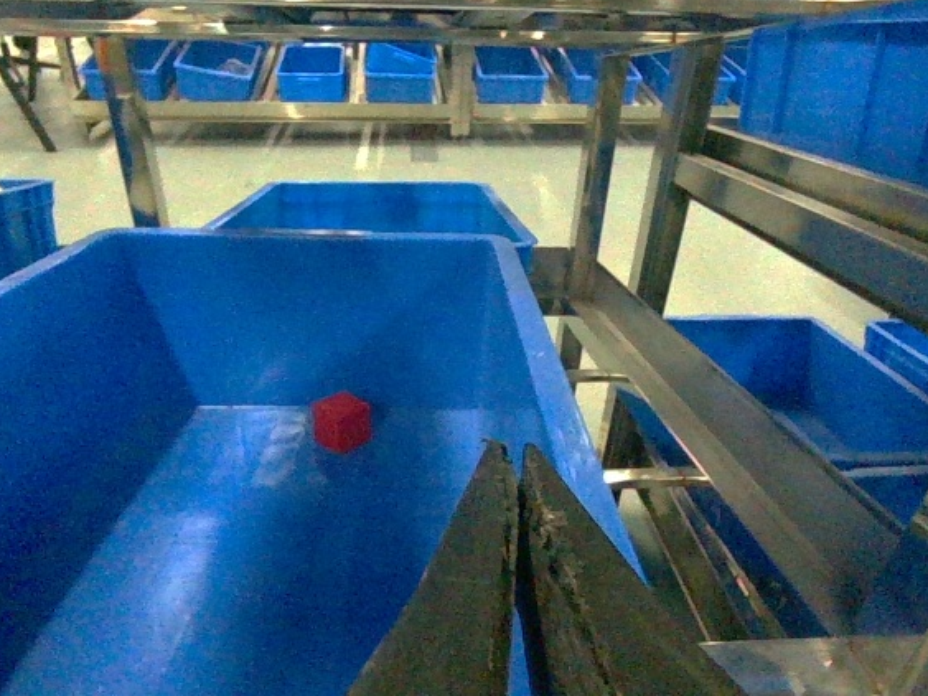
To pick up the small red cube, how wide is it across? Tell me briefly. It measures about 4.6 centimetres.
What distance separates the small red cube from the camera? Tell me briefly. Close to 54.6 centimetres.
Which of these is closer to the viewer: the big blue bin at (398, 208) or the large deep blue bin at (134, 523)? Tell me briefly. Should be the large deep blue bin.
